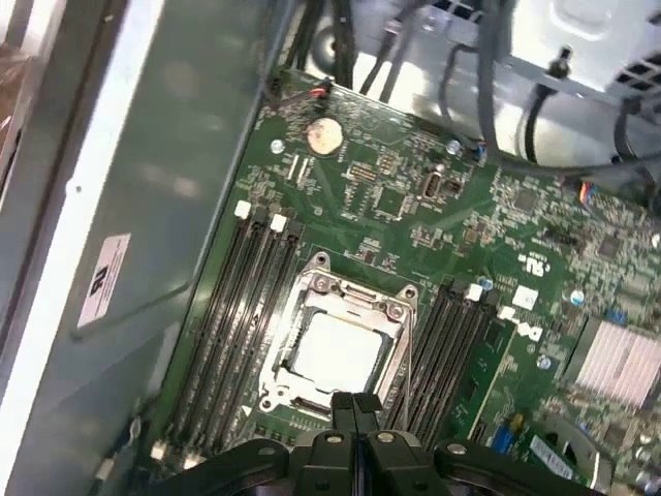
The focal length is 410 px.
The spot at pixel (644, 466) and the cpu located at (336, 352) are 212 mm apart.
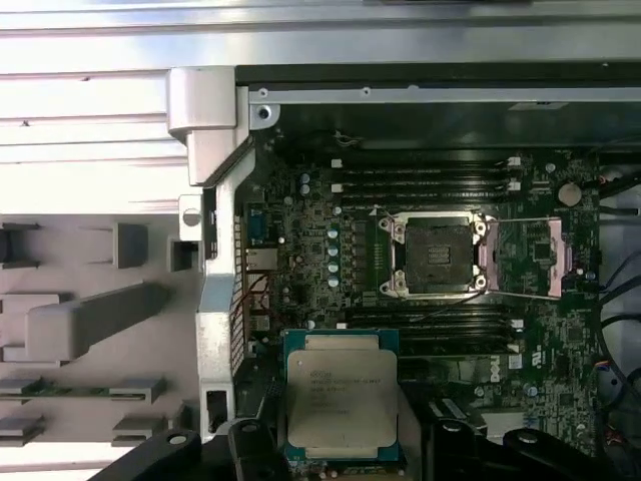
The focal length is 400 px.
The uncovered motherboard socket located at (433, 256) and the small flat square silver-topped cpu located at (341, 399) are 216 mm apart.
